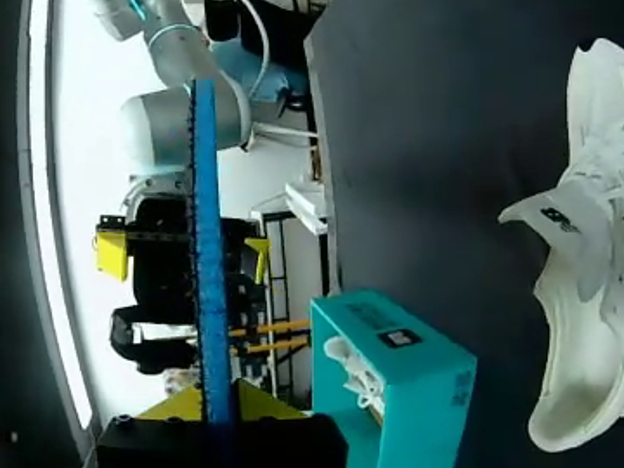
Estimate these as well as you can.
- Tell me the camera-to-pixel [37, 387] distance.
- 2.46 meters
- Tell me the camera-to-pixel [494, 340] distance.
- 0.40 meters
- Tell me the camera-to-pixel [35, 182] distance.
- 2.34 meters
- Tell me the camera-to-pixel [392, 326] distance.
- 0.56 meters
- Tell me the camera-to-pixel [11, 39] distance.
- 2.12 meters
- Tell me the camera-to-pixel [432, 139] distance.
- 0.50 meters
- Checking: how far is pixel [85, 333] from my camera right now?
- 2.91 meters
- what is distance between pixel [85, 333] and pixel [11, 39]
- 2.97 meters
